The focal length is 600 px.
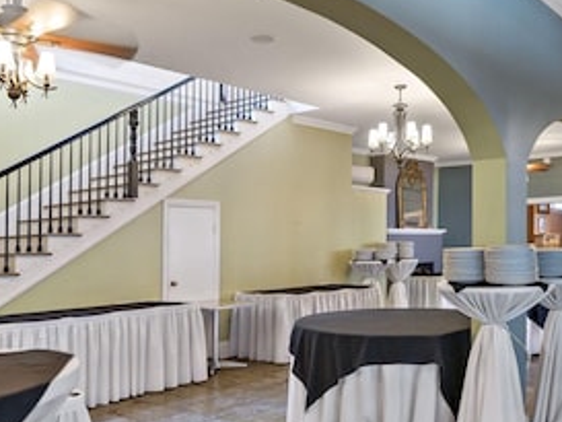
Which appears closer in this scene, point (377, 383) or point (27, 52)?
point (377, 383)

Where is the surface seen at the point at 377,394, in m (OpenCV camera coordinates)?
(0.62, 1.16, 3.75)

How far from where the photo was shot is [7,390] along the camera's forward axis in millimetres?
1298

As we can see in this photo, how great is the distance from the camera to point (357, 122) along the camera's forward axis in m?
9.05

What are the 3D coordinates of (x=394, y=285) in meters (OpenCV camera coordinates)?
(1.65, 1.07, 8.51)

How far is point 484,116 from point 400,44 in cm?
86

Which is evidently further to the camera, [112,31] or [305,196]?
[305,196]

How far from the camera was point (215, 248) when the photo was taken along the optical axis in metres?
7.70

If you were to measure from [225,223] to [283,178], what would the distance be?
1.20 metres

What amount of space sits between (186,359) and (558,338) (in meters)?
3.51

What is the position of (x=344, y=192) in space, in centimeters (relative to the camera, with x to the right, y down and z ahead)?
(104, -29, 945)

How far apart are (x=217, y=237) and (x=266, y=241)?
90cm

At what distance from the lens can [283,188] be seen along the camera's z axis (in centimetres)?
855

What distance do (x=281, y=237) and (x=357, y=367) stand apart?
485 cm

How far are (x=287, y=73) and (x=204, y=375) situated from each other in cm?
321

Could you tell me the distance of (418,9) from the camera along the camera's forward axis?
3.20 meters

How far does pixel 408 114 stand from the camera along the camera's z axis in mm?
8274

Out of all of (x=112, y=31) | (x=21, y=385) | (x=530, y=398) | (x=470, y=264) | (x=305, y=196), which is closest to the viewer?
(x=21, y=385)

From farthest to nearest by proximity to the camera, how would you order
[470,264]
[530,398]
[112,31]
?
[530,398] → [112,31] → [470,264]

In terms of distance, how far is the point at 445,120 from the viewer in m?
8.76

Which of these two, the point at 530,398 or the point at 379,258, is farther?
the point at 379,258

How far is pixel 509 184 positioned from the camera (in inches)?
155

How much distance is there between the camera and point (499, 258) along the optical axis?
3.30m
